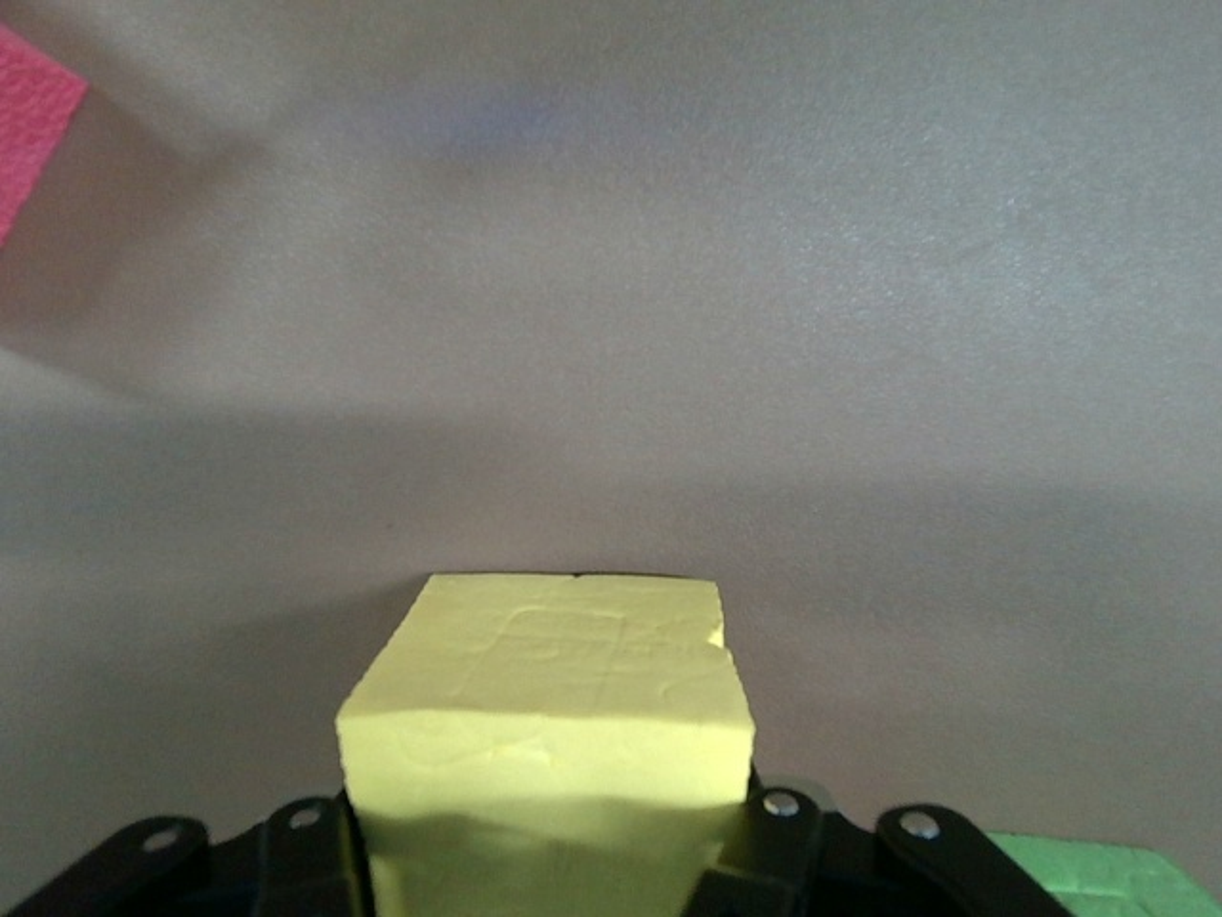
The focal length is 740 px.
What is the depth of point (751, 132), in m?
0.157
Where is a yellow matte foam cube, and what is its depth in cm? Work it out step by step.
Position in the image: (545, 734)
Edges: (340, 745), (751, 745)
Apparent span = 751 - 340 = 411 px
Actual span ≈ 5.8 cm
Depth = focal length * actual span / apparent span = 740 * 5.8 / 411 = 10.4 cm
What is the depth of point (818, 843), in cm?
10.5
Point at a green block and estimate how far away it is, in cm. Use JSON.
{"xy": [1100, 879], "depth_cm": 17.1}
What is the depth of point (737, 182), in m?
0.159
